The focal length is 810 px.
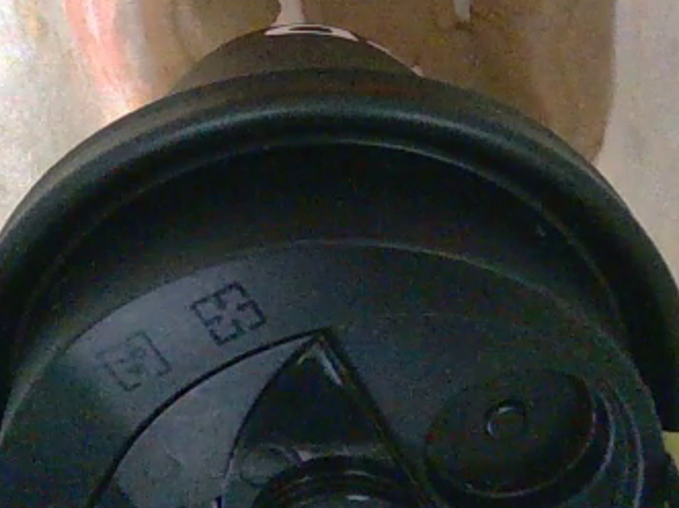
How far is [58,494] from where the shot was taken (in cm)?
8.4

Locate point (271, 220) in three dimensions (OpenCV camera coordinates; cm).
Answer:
(-0.7, -0.4, 8.3)

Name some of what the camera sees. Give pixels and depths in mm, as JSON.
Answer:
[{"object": "takeout coffee", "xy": [325, 386], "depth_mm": 87}]

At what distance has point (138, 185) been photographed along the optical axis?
3.59 inches

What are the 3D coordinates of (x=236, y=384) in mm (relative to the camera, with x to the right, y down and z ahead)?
(-11, 14, 86)

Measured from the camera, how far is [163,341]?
83mm

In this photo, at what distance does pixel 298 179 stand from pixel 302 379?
0.070ft

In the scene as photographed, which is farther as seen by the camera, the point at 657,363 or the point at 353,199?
the point at 657,363

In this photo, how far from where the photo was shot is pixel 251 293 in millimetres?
82

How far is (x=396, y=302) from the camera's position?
0.275 ft

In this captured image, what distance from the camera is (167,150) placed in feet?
0.29

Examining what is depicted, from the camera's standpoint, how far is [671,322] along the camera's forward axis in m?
0.10

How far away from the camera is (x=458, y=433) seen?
9.5 centimetres

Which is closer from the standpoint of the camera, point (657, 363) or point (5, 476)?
point (5, 476)

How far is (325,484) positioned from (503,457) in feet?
0.07

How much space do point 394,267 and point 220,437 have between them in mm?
27
